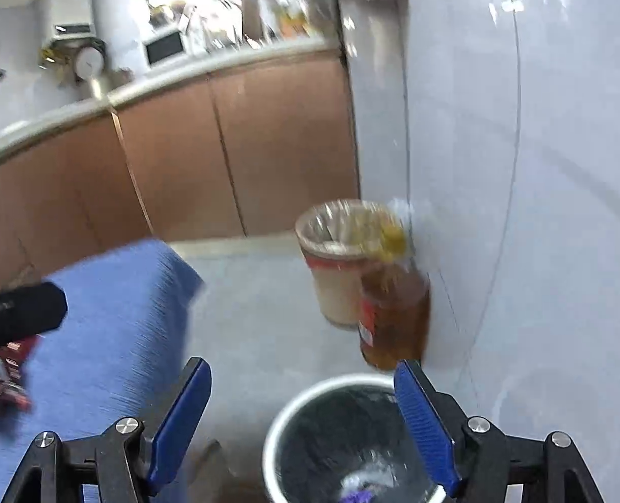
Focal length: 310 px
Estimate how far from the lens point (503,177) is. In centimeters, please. 26.5
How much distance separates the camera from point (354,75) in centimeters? 71.7
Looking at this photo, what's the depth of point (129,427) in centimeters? 6.1
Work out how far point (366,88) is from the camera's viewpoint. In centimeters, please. 73.1
